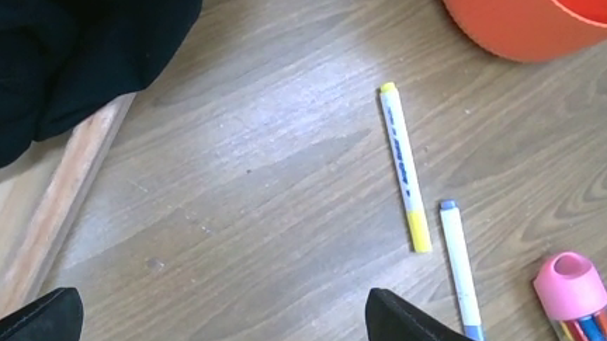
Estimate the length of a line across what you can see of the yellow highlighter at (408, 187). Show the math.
Physical span ≈ 12.3 cm
Opposite edges: (386, 83), (423, 252)
Apparent span = √((423 - 386)² + (252 - 83)²) = 173 px
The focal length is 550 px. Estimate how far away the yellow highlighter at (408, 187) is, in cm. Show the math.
Depth = focal length × physical span / apparent span = 550 × 12.3 / 173 = 39.1 cm
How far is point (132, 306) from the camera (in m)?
0.353
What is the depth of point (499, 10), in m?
0.350
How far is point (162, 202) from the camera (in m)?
0.358
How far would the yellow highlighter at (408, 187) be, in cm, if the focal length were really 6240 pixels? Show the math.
Depth = focal length × physical span / apparent span = 6240 × 12.3 / 173 = 443.7 cm
